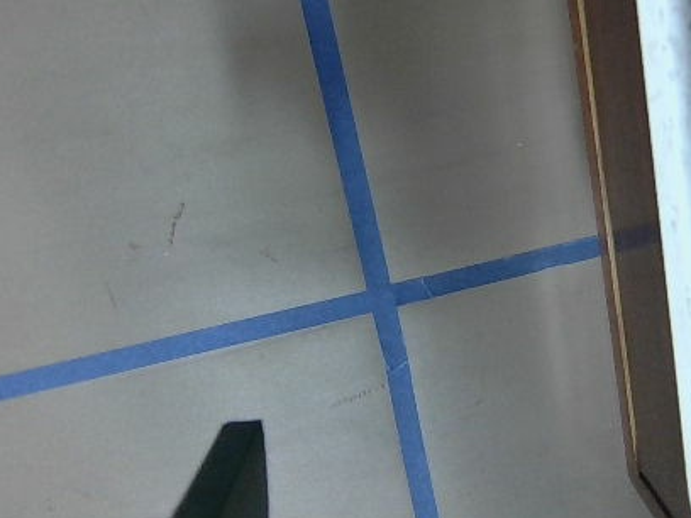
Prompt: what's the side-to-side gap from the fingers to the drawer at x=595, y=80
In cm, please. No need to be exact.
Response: 5 centimetres right

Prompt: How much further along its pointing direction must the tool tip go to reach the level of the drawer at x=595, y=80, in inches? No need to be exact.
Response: about 6 inches

